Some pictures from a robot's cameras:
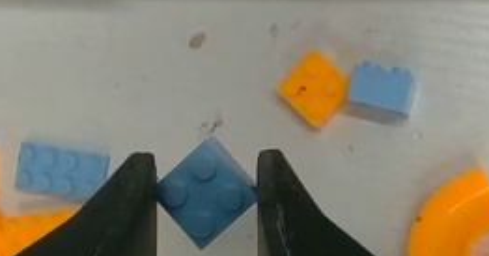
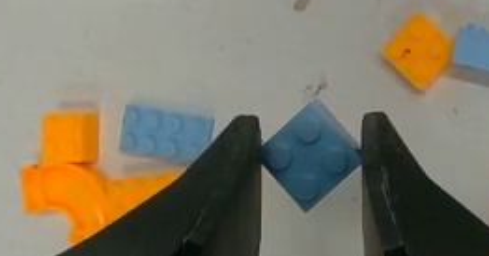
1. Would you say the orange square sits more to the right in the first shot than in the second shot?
No.
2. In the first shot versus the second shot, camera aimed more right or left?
Right.
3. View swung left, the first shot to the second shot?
Yes.
